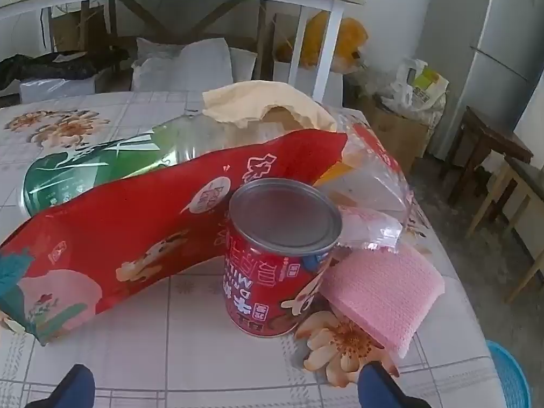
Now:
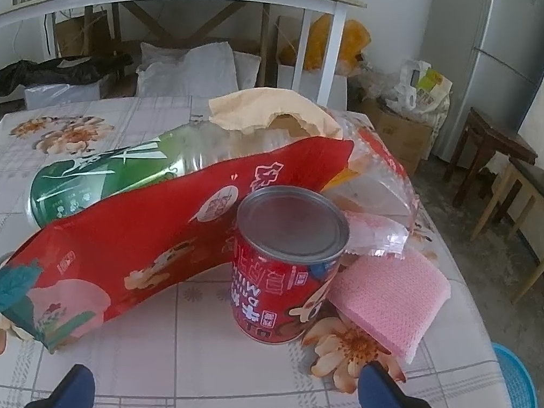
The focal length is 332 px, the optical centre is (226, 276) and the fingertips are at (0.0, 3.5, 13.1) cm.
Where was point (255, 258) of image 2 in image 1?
[247, 249]
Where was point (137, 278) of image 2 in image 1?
[129, 270]
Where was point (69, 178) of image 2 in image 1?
[62, 171]
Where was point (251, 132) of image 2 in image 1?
[245, 125]
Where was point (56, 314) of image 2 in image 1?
[48, 305]
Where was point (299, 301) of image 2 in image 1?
[291, 293]
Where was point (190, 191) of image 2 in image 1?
[182, 181]
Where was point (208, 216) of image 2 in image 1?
[200, 207]
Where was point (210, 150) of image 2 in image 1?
[203, 143]
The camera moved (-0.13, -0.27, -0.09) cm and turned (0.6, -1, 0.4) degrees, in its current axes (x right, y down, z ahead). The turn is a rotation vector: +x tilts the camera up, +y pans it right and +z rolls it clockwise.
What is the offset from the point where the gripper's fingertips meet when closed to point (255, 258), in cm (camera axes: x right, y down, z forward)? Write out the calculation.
Match in image 1: (247, 249)
Lens distortion: small
Without the rotation = (247, 249) rotated by (-0.6, 1, -0.4) degrees = (253, 252)
Disparity in y = 252 - 258 = -6 px, too small to triangulate
Depth ≈ 16.9 cm
Right of the camera = (x - centre x) * depth / focal length = (255 - 226) * 16.9 / 332 = 1.5 cm
Down from the camera = (y - centre y) * depth / focal length = (258 - 276) * 16.9 / 332 = -0.9 cm
From the fingertips = (right, down, depth) - fingertips = (1.5, -0.9, 16.9) - (0.0, 3.5, 13.1) = (1.5, -4.4, 3.8) cm
Between the fingers? no
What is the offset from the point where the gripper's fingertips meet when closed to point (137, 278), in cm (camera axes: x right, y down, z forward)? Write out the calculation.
Match in image 1: (129, 270)
Lens distortion: small
Without the rotation = (129, 270) rotated by (-0.6, 1, -0.4) degrees = (135, 274)
Disparity in y = 274 - 278 = -4 px, too small to triangulate
Depth ≈ 19.6 cm
Right of the camera = (x - centre x) * depth / focal length = (137 - 226) * 19.6 / 332 = -5.3 cm
Down from the camera = (y - centre y) * depth / focal length = (278 - 276) * 19.6 / 332 = 0.1 cm
From the fingertips = (right, down, depth) - fingertips = (-5.3, 0.1, 19.6) - (0.0, 3.5, 13.1) = (-5.3, -3.4, 6.5) cm
Between the fingers? no
